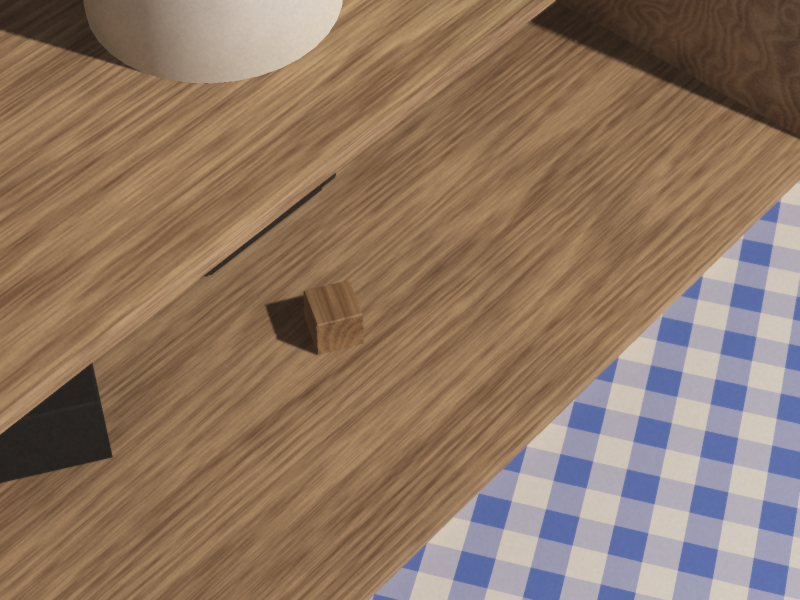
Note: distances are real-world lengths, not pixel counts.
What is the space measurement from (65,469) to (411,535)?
0.123 m

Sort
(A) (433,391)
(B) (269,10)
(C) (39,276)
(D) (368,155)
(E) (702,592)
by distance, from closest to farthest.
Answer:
(C) (39,276) < (B) (269,10) < (E) (702,592) < (A) (433,391) < (D) (368,155)

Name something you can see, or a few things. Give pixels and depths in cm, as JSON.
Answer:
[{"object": "block", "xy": [333, 317], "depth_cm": 60.2}]

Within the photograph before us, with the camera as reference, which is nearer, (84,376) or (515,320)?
(84,376)

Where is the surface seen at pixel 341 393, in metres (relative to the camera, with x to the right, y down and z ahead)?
(-0.021, 0.034, 0.602)

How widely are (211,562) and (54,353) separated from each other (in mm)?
223

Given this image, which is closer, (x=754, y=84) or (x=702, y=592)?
(x=702, y=592)

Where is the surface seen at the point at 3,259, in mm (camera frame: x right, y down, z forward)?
(-87, -9, 364)

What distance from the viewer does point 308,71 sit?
0.403 metres

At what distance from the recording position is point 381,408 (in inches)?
23.55

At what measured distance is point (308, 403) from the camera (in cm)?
59.9

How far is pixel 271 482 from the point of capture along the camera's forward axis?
1.895 feet

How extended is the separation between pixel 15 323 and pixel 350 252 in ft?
0.986

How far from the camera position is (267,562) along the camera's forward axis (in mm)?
557

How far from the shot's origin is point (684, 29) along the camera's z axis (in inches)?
27.44

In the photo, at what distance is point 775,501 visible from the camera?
1.904ft

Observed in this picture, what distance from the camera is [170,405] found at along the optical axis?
0.599m

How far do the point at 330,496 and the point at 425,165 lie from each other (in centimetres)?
16.3
